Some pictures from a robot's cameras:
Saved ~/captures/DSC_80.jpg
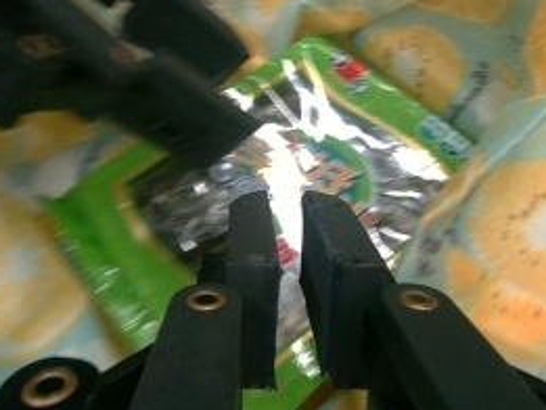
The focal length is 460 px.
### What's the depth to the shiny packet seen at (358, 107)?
about 178 mm

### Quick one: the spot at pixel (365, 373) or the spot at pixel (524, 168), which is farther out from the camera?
the spot at pixel (524, 168)

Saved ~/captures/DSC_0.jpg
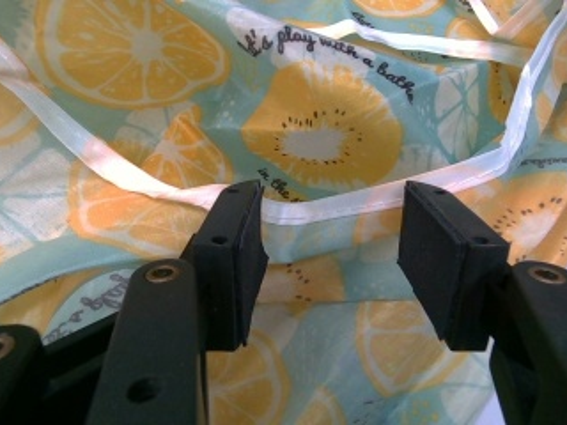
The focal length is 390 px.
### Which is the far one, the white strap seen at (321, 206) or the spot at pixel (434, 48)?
the spot at pixel (434, 48)

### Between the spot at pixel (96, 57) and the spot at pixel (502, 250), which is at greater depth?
the spot at pixel (96, 57)

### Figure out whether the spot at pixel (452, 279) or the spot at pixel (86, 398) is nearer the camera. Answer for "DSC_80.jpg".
the spot at pixel (86, 398)

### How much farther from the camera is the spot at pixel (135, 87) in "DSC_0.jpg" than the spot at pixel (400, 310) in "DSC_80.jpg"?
50 mm

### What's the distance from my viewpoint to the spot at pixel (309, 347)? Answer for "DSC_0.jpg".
about 106 mm

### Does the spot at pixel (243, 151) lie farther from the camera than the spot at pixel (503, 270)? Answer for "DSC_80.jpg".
yes

